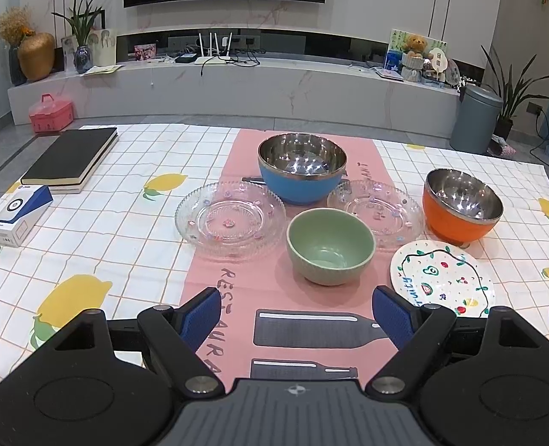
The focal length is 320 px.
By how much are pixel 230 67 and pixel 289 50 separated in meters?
0.416

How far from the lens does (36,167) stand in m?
0.461

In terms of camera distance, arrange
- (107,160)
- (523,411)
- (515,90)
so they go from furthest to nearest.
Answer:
(515,90) → (107,160) → (523,411)

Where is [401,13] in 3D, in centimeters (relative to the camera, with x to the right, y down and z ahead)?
(73.0, -123.7, 147.7)

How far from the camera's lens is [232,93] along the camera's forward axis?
163.1cm

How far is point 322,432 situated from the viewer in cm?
4.7

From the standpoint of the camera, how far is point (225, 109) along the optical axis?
1692mm

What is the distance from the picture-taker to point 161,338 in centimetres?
8.0

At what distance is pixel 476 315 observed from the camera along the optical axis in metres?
0.300

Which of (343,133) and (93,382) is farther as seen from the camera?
(343,133)

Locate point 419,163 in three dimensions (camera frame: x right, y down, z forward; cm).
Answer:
(28.9, -11.9, 58.4)

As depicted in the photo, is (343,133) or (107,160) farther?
(343,133)

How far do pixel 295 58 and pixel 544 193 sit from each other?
155.6 cm

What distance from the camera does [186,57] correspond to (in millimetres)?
1603

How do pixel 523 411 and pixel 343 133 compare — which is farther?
pixel 343 133

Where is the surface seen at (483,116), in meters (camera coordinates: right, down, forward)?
(1.119, -0.575, 1.375)

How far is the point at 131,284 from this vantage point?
0.329 m

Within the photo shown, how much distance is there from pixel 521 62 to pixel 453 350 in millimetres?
2463

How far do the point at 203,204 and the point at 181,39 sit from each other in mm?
1691

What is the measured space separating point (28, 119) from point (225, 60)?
5.019ft

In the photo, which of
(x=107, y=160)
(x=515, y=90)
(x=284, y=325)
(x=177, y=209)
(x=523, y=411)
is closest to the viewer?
(x=523, y=411)

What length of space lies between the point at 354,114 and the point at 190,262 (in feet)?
5.141

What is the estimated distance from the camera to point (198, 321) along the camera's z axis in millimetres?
113
